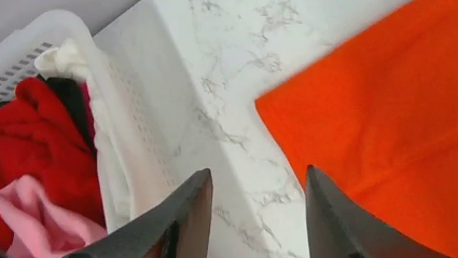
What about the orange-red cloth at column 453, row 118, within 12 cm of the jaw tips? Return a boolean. false
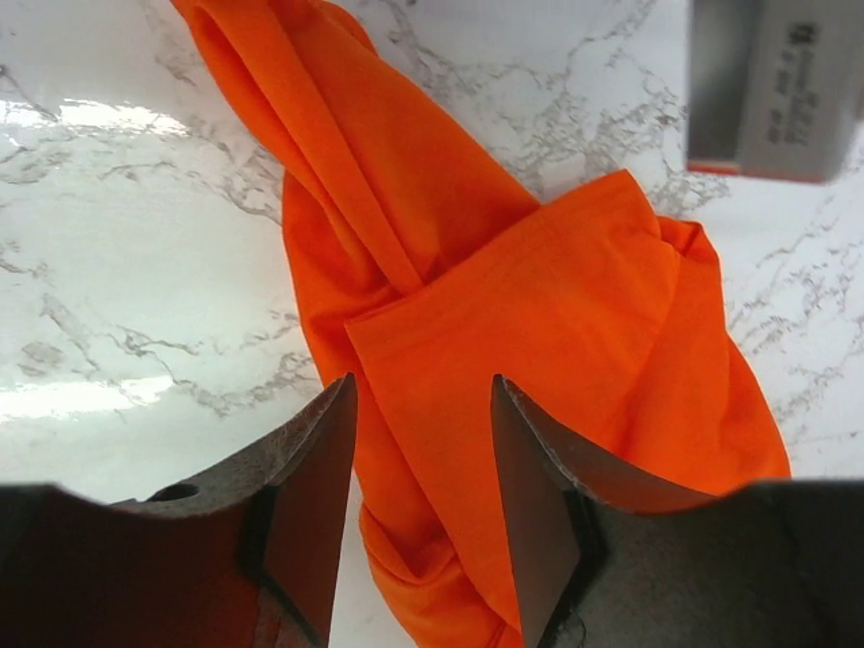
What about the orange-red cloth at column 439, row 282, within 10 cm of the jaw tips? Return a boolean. true
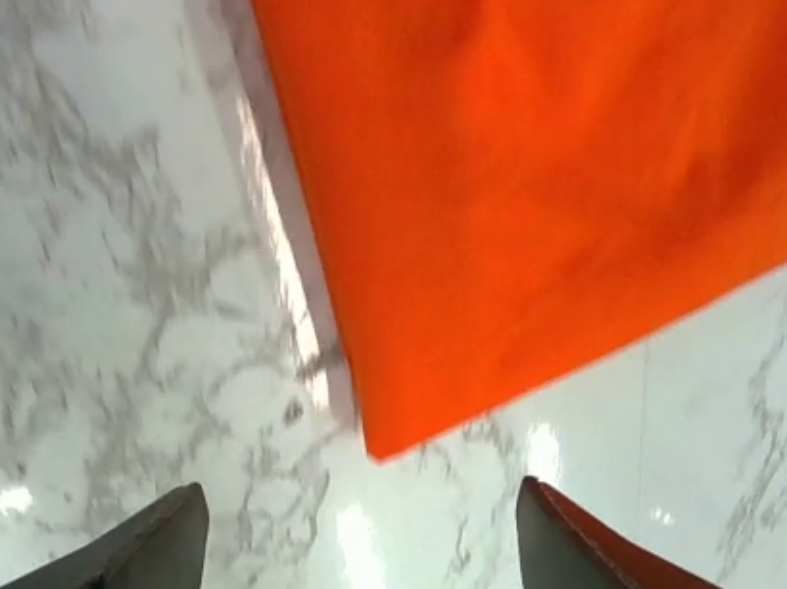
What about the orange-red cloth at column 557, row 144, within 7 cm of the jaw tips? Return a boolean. false
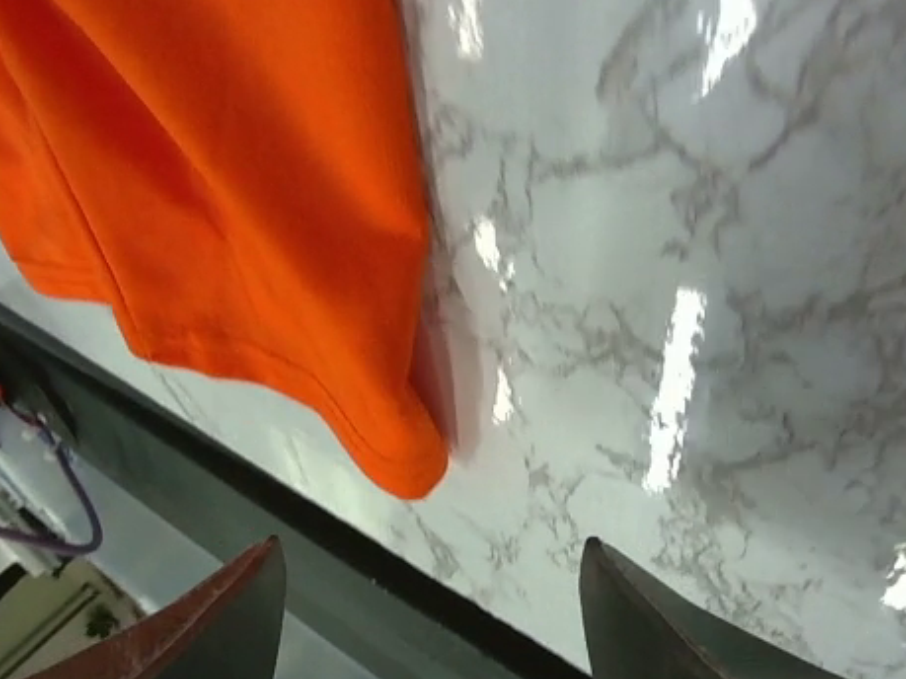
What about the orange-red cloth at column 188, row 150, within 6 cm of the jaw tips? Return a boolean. false
